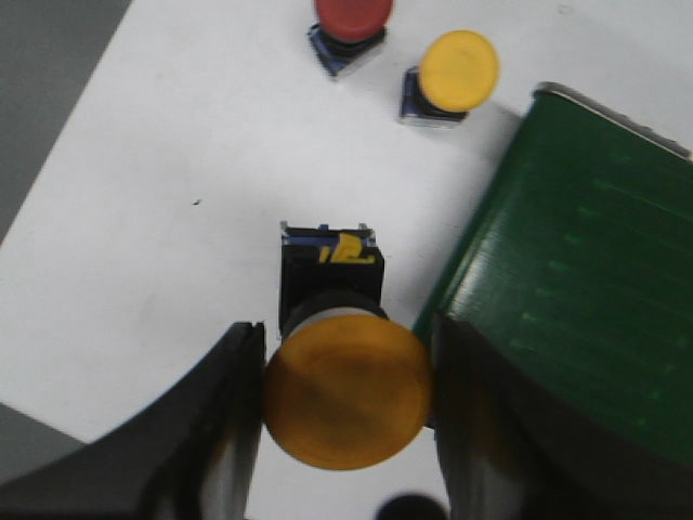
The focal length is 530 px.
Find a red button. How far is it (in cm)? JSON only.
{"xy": [350, 21], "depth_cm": 25.3}
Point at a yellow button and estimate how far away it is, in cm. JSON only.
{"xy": [458, 69], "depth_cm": 25.5}
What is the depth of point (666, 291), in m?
0.266
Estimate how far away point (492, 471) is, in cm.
8.6
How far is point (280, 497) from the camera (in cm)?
33.3
